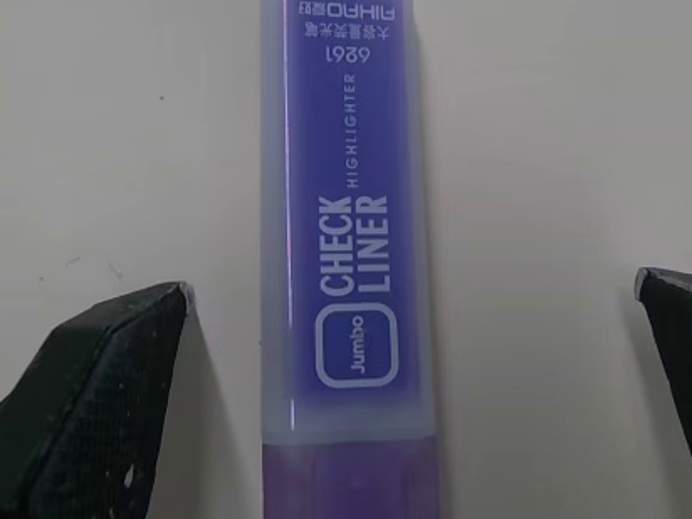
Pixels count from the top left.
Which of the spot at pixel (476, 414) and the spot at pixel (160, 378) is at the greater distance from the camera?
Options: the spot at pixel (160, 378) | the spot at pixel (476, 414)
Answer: the spot at pixel (476, 414)
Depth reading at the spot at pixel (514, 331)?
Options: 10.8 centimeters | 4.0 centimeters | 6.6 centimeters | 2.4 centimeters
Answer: 10.8 centimeters
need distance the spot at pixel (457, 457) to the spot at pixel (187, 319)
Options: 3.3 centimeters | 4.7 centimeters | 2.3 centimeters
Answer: 4.7 centimeters
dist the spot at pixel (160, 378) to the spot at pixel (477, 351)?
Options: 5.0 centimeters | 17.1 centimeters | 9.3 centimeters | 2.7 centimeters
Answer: 5.0 centimeters
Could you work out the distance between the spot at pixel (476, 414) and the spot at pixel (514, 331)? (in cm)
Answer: 1.5 centimeters
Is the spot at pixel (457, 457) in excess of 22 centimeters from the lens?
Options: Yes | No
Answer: No
